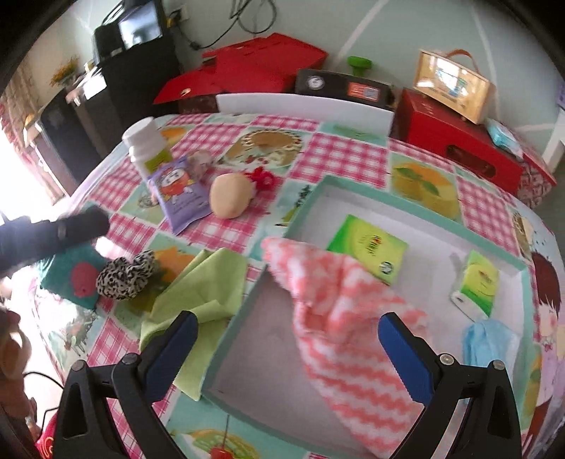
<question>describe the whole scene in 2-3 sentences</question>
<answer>A table with a red-and-white checked, food-patterned cloth holds a large pale tray with a green rim, containing a pink-and-white striped cloth, two green-and-white packages and a light blue item. Left of the tray are a green cloth, a purple packet, a white bottle and a few small items. Red boxes and a dark device sit along the back, and black gripper parts show at the left and bottom edges.</answer>
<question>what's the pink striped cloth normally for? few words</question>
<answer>wiping or drying things</answer>
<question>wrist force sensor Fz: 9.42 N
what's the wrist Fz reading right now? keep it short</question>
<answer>9.42 N</answer>
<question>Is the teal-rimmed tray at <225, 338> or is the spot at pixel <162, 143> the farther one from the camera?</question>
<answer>the spot at pixel <162, 143></answer>
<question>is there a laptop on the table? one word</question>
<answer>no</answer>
